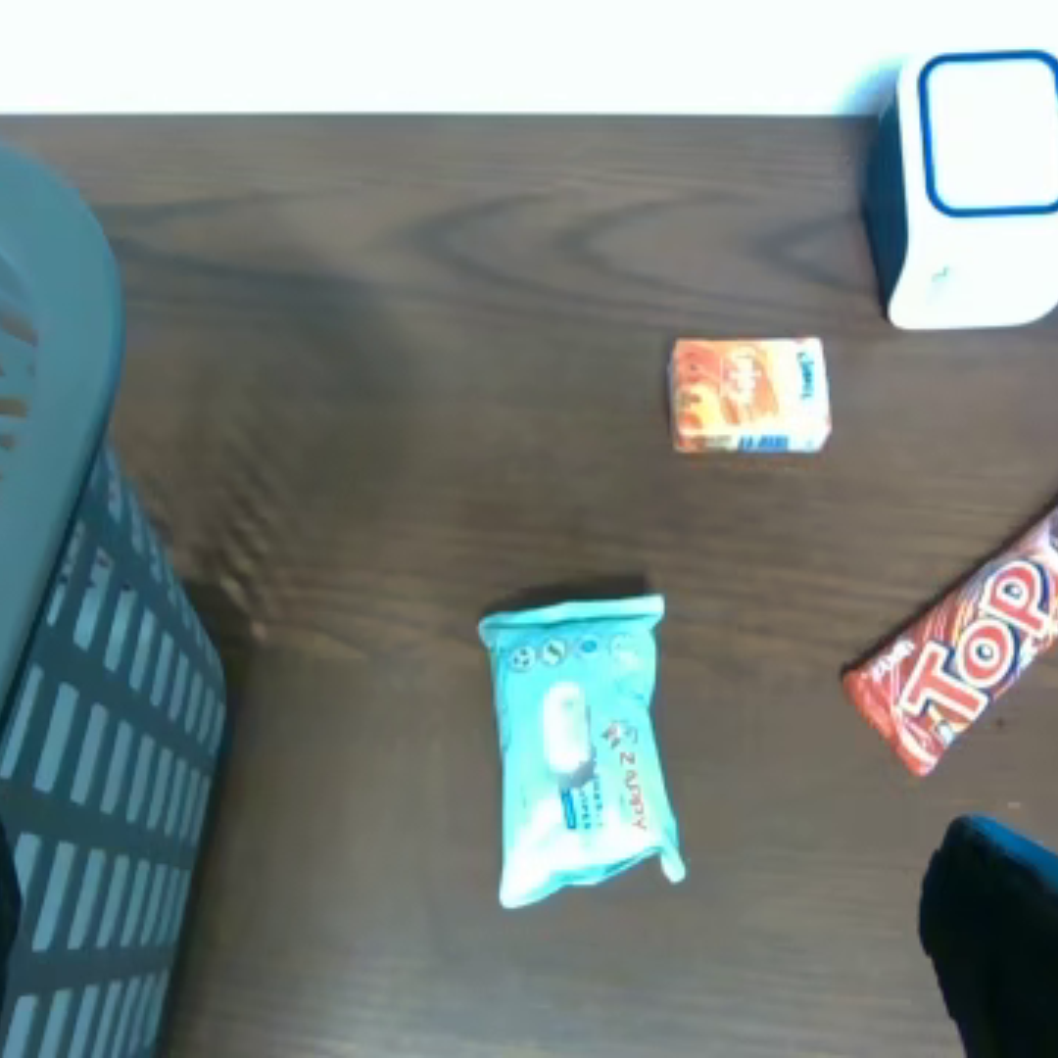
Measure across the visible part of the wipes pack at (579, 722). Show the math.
Physical size ≈ 12.1 cm
Endpoints: (570, 603), (592, 884)
Apparent size = sqrt((592 - 570)^2 + (884 - 603)^2) = 282 px
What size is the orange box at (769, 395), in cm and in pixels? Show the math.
Physical size ≈ 7.6 cm
Endpoints: (671, 395), (827, 395)
Apparent size = 827 - 671 = 156 px
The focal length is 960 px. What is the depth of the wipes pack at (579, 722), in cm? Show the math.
Depth = focal length * physical size / apparent size = 960 * 12.1 / 282 = 41.2 cm
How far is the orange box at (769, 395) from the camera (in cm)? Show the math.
Depth = focal length * physical size / apparent size = 960 * 7.6 / 156 = 46.8 cm
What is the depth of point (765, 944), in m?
0.400
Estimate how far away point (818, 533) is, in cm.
47.2
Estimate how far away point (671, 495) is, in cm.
48.5
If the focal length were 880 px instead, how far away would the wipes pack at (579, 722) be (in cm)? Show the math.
Depth = focal length * physical size / apparent size = 880 * 12.1 / 282 = 37.8 cm
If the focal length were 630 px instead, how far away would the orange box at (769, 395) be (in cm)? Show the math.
Depth = focal length * physical size / apparent size = 630 * 7.6 / 156 = 30.7 cm
